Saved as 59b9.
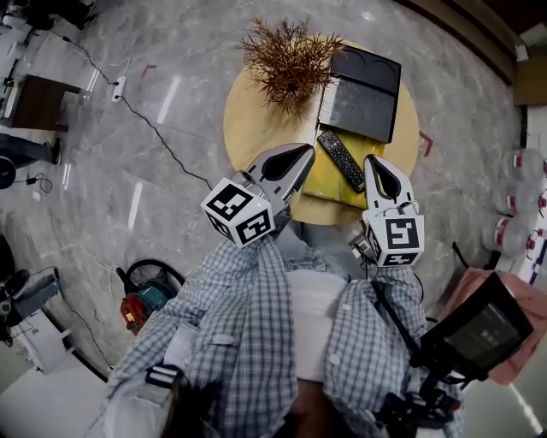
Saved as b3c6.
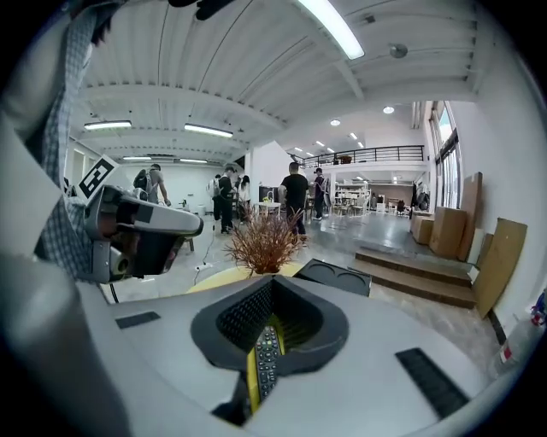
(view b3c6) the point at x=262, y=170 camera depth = 14.5 feet.
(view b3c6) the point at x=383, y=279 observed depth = 4.1 feet.
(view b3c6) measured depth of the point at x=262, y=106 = 7.3 feet.
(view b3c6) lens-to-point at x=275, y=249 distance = 1.1 feet.
